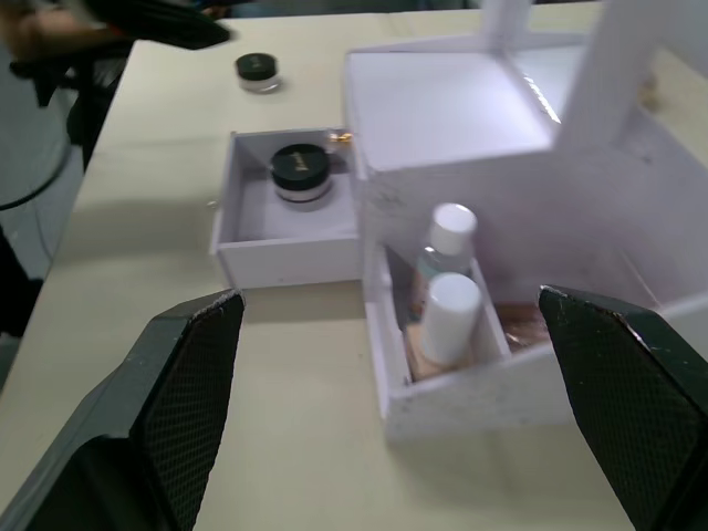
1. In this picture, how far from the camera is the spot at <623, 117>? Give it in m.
Looks like 0.239 m.
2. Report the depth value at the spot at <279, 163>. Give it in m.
The camera is 0.380 m from the spot at <279, 163>.
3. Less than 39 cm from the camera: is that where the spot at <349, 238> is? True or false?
True.
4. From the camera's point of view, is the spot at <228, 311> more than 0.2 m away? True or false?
False.
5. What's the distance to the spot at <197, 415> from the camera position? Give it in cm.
Maybe 7.1 cm.
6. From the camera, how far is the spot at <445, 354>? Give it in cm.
Close to 21.2 cm.
